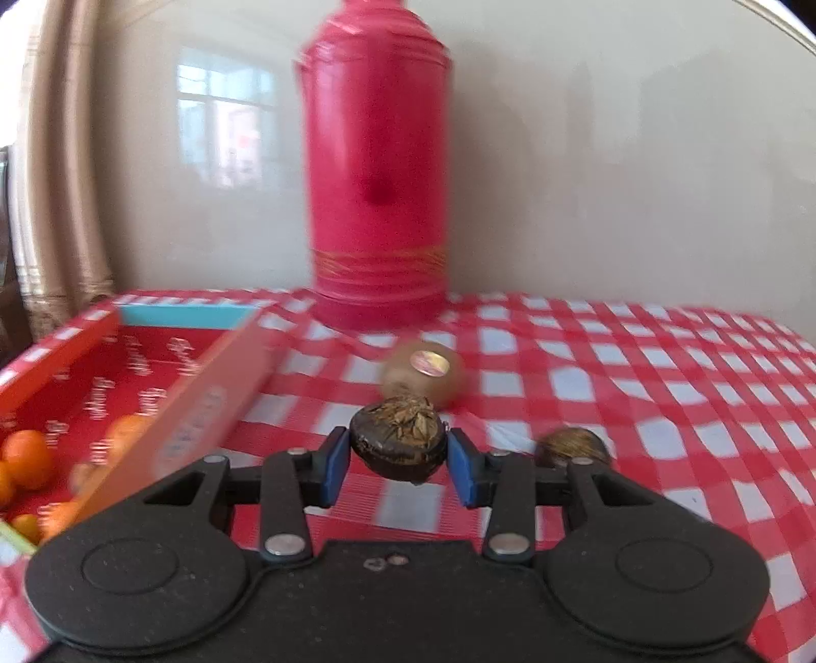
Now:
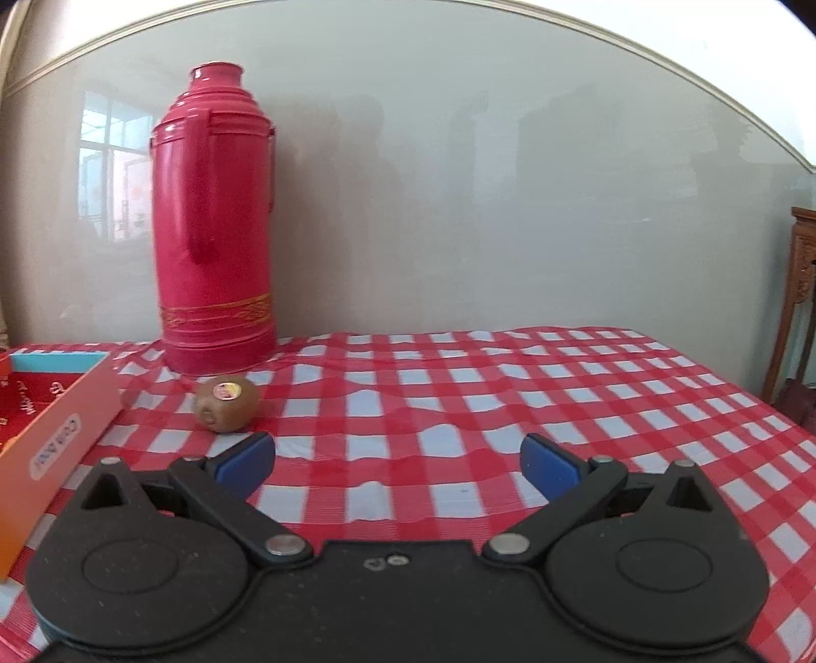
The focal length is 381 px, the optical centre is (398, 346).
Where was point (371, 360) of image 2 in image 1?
[560, 330]
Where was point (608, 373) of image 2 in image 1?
[776, 371]
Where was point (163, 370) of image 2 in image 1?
[315, 325]
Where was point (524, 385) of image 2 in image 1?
[714, 376]
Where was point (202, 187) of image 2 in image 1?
[379, 115]
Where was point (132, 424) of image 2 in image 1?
[286, 394]
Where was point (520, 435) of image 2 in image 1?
[728, 436]
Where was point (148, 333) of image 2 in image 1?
[284, 280]
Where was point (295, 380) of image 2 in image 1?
[484, 348]
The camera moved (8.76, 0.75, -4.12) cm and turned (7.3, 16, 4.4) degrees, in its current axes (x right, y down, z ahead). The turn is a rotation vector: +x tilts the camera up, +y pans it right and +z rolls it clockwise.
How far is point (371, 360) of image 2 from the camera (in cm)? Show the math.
Match in image 1: (560, 330)
Lens distortion: too large to triangulate
Depth by eye ≈ 43.0 cm
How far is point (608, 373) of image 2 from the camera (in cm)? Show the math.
Match in image 1: (776, 371)
Lens distortion: too large to triangulate
Depth by eye ≈ 40.2 cm
